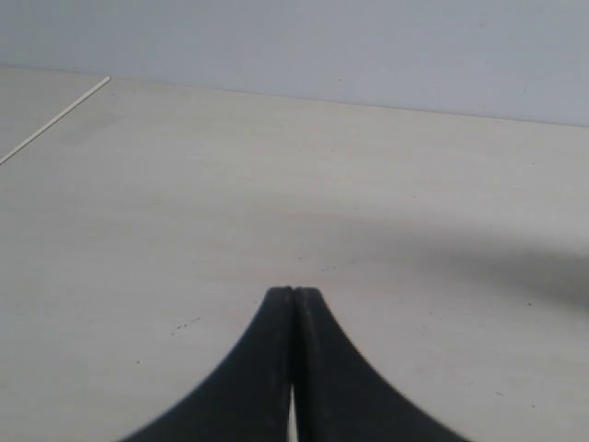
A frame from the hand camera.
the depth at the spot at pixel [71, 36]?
25.5 inches
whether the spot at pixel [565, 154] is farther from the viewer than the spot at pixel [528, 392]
yes
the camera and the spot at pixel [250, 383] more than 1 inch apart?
yes
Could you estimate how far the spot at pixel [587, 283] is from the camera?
15.0 inches
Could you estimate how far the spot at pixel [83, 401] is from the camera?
10.8 inches
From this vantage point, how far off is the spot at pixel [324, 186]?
18.9 inches
